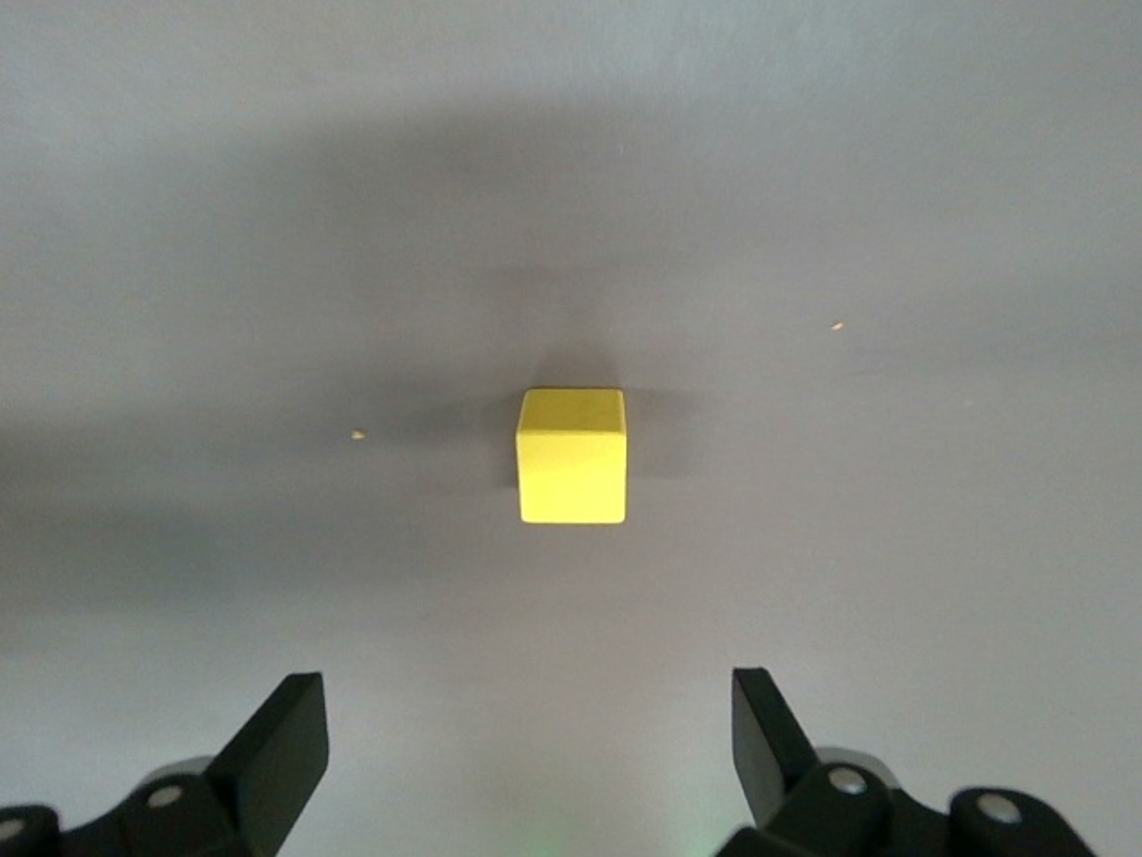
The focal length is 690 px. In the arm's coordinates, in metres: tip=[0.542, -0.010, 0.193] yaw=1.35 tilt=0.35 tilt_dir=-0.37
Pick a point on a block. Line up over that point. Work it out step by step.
Block: at (573, 459)
Going straight down, the gripper lands at: (571, 368)
Gap right in the image: about 0.003 m
Gap up in the image: about -0.026 m
Image right, in the arm's axes = (cos(yaw), sin(yaw)) = (cos(1.35), sin(1.35)) = (0.219, 0.976)
Image up, in the arm's axes = (-sin(yaw), cos(yaw)) = (-0.976, 0.219)
Move = gap right * image right + gap up * image up = 0.003 * (0.219, 0.976) + (-0.026) * (-0.976, 0.219) = (0.026, -0.003) m
Goal = tip + move = (0.542, -0.010) + (0.026, -0.003) = (0.568, -0.013) m
Length of the move = sqrt(0.026^2 + (-0.003)^2) = 0.026 m
Lined up before the move (within 0.02 m)? 0.026 >= 0.02, so no
